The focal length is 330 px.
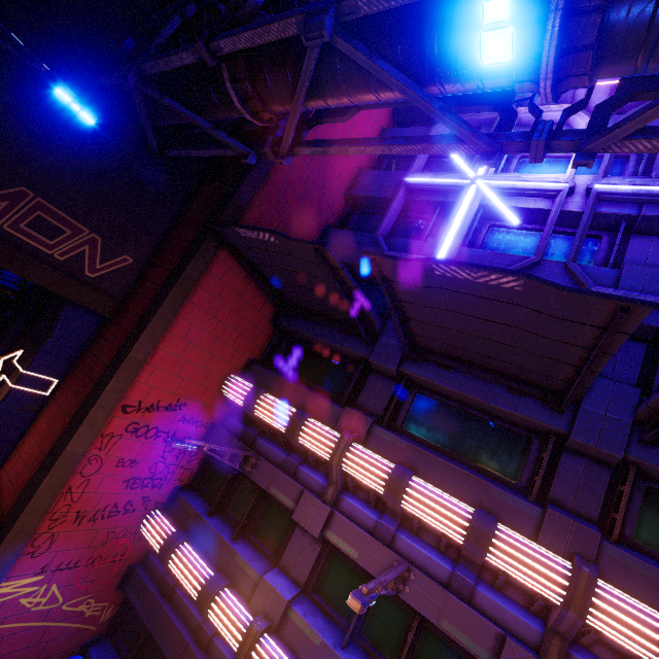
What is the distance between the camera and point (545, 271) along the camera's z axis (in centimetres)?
880

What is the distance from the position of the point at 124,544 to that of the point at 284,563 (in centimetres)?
496

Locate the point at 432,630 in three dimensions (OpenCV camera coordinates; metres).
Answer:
(2.23, 6.48, 7.09)

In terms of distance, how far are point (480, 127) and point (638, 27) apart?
34.0ft

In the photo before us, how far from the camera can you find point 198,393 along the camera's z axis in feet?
33.9

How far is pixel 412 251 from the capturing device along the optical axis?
10844 millimetres

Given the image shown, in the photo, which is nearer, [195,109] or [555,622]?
[555,622]

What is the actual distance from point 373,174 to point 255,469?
1162 centimetres

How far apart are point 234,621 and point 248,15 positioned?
12357mm

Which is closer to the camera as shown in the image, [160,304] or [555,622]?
[555,622]

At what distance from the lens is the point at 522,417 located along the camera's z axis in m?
7.64

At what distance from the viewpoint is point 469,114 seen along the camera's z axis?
1181 centimetres

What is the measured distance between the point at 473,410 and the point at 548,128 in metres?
6.50

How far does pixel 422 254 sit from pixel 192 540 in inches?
436

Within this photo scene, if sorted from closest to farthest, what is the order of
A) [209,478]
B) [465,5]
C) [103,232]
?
[465,5]
[103,232]
[209,478]

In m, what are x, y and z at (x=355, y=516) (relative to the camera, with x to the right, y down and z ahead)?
(0.67, 4.78, 8.43)

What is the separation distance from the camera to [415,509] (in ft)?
23.9

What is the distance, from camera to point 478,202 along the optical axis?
10.1 meters

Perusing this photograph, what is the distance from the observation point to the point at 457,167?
11.8 m

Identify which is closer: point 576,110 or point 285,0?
point 576,110

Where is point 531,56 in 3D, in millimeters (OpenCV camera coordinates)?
(2178, -2943, 3547)

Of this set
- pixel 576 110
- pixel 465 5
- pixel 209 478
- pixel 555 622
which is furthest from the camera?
pixel 209 478

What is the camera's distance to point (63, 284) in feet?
27.0
